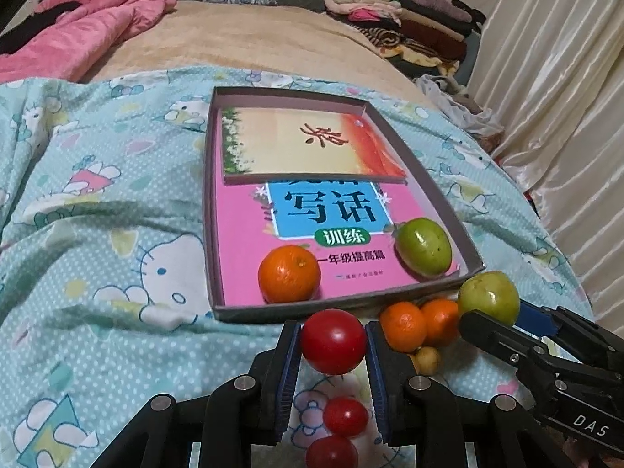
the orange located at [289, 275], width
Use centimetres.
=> 3.9 centimetres.
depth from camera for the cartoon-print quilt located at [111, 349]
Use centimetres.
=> 12.9 centimetres.
